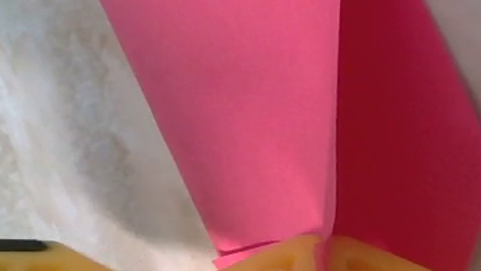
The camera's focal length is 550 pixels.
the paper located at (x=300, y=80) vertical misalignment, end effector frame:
up by 2.2 centimeters
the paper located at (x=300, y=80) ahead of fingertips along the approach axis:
2.6 centimeters
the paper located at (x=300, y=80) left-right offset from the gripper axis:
left by 0.5 centimeters
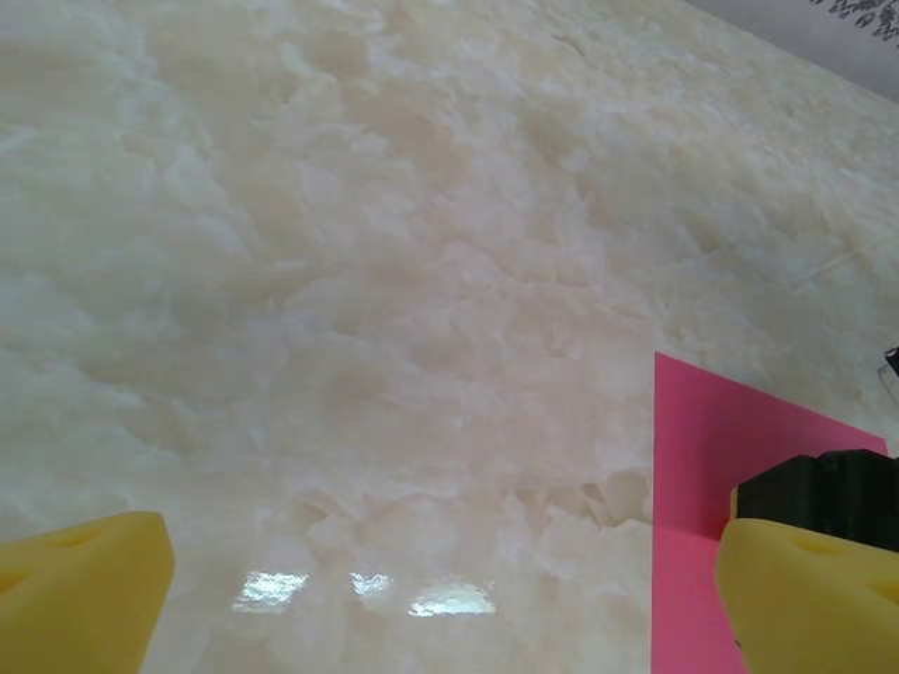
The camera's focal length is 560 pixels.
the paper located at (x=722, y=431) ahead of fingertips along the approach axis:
18.8 centimeters
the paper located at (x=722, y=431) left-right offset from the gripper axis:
right by 15.7 centimeters
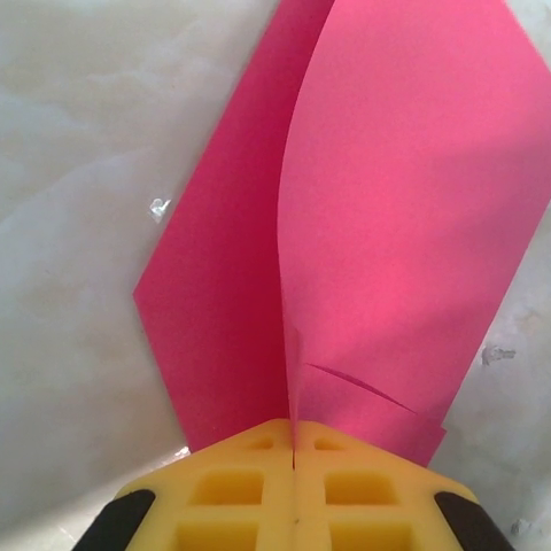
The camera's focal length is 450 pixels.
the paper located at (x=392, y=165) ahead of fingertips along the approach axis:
4.2 centimeters
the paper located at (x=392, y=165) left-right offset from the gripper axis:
right by 2.3 centimeters
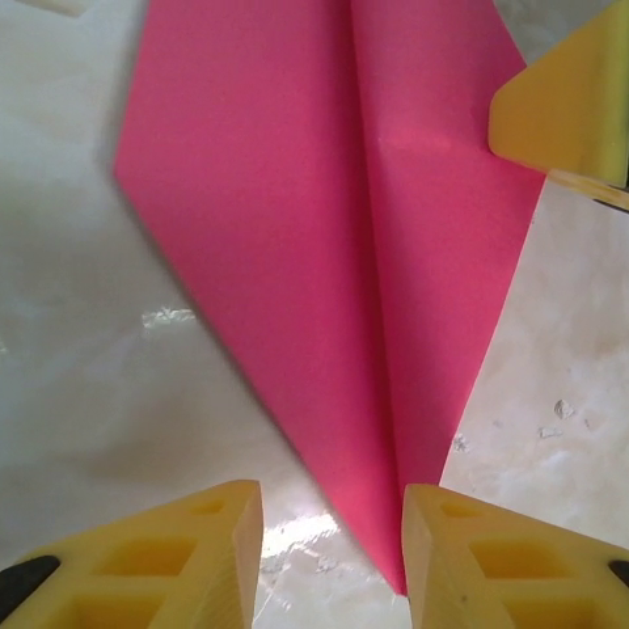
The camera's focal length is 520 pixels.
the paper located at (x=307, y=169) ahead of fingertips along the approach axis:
7.1 centimeters
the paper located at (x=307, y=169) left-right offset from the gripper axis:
left by 0.7 centimeters
